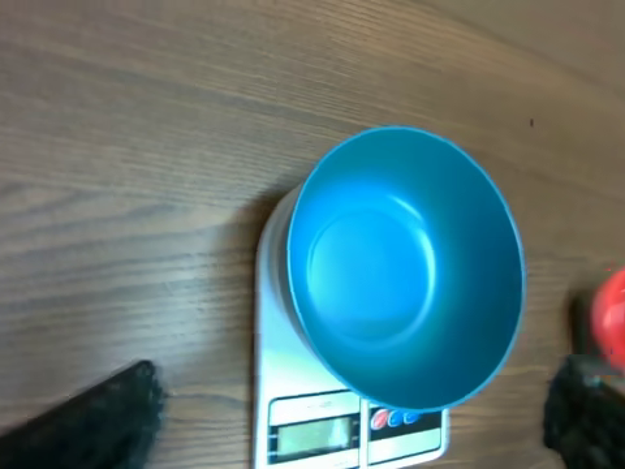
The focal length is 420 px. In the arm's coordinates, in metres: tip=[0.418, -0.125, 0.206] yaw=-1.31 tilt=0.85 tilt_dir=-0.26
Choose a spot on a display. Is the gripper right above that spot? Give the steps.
Display: pixel (324, 435)
Spot straight below the gripper: (200, 358)
Offset right in the image ≈ 0.082 m
Offset up in the image ≈ -0.050 m
Image right, in the arm's axes = (cos(yaw), sin(yaw)) = (cos(-1.31), sin(-1.31)) = (0.258, -0.966)
Image up, in the arm's axes = (-sin(yaw), cos(yaw)) = (0.966, 0.258)
Move = offset right × image right + offset up × image up = 0.082 × (0.258, -0.966) + (-0.050) × (0.966, 0.258) = (-0.027, -0.092) m
Target = tip + move = (0.418, -0.125) + (-0.027, -0.092) = (0.391, -0.217) m
Distance to move = √((-0.027)² + (-0.092)²) = 0.096 m
Lined up (within 0.02 m)? 0.096 ≥ 0.02, so no
